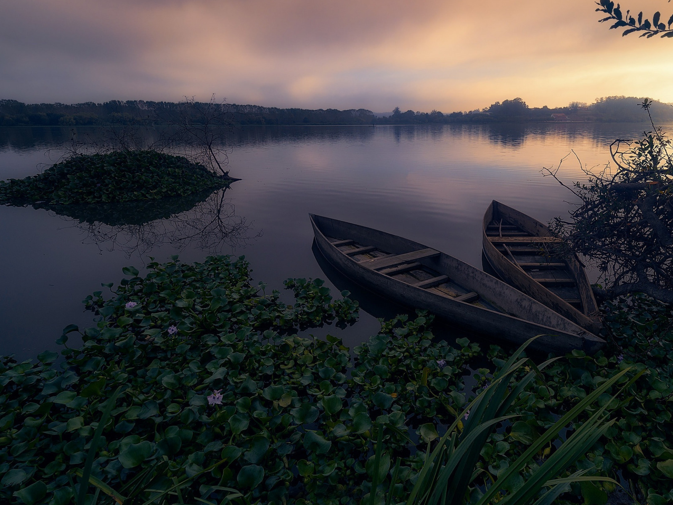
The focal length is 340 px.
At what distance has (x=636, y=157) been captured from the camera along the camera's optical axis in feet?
17.3

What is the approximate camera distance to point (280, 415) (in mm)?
3405

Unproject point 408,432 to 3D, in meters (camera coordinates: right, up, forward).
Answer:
(0.74, -1.84, 3.50)

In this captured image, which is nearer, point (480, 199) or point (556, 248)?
point (556, 248)

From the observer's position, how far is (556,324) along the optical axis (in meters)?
4.27

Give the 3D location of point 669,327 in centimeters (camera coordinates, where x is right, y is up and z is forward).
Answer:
(436, -97, 439)

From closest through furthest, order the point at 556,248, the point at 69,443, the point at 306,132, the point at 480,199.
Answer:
the point at 69,443 → the point at 556,248 → the point at 480,199 → the point at 306,132

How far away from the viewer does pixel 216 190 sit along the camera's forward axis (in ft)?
58.2

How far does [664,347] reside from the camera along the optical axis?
4.23 meters

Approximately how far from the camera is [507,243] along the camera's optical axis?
813 centimetres

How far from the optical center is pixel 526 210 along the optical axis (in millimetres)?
12831

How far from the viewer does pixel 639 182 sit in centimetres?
500

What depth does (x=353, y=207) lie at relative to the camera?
14.4 meters

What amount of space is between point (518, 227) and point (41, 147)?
158 ft

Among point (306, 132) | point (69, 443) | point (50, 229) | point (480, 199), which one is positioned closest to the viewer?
point (69, 443)

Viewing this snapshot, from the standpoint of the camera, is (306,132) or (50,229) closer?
(50,229)

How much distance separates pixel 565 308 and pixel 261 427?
416 cm

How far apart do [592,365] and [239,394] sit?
4.06 meters

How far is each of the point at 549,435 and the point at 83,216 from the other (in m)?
15.6

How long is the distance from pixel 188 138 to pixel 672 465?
29.8 meters

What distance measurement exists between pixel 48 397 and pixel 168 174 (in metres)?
15.2

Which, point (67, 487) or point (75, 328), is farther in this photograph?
point (75, 328)

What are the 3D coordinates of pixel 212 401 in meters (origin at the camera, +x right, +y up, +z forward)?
(-1.24, -1.50, 3.49)
